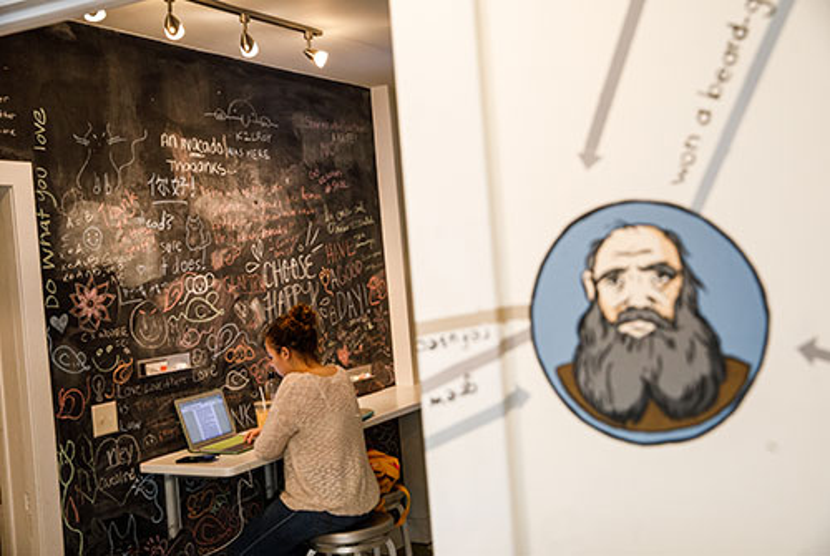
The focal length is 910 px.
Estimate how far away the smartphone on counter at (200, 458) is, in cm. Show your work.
Edge pixels: (176, 459), (216, 459)
True span ≈ 15.9 cm
Apparent span = 216 - 176 = 40 px
Depth = focal length * true span / apparent span = 910 * 15.9 / 40 = 361.7 cm
